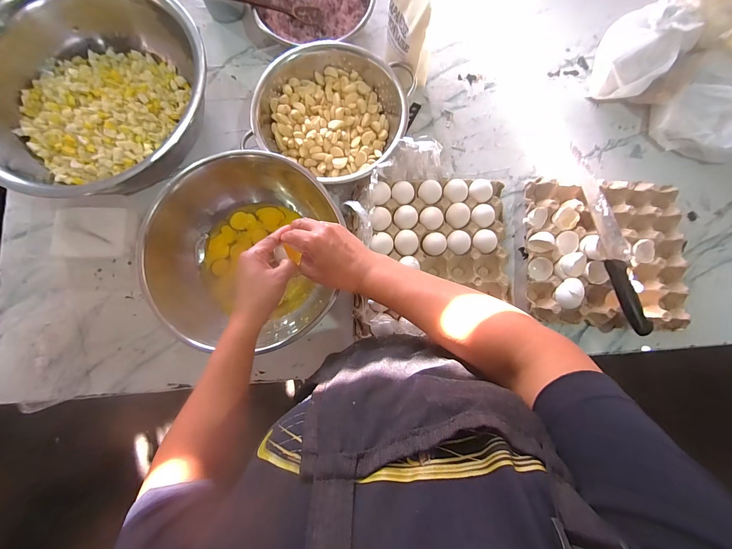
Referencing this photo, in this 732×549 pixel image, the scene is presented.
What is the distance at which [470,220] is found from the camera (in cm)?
58.6

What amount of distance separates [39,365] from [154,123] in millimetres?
496

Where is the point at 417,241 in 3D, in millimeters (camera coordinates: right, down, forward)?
(90, -57, 568)

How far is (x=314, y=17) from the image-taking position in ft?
2.262

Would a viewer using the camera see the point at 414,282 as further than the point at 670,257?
No

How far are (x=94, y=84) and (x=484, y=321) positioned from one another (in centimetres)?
84.5

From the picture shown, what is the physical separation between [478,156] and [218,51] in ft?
1.982

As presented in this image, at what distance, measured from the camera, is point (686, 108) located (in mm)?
618

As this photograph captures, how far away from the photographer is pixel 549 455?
0.678 ft

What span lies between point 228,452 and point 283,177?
0.403 metres

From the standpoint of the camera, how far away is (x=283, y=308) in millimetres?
577

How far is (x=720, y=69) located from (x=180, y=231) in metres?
1.038

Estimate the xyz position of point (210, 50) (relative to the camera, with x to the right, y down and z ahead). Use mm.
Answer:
(-338, -485, 704)

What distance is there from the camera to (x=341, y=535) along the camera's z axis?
0.191 meters

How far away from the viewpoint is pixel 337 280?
0.399m

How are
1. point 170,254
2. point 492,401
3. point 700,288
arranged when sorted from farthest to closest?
point 700,288, point 170,254, point 492,401

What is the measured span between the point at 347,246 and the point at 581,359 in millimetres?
263

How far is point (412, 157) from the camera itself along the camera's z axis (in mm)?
567

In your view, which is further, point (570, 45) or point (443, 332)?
point (570, 45)

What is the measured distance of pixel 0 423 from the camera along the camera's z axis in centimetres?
126.7

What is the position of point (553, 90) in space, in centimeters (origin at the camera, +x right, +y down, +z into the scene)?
(40.0, -39.2, 69.0)

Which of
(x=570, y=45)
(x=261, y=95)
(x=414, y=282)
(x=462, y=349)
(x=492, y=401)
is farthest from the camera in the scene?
(x=570, y=45)
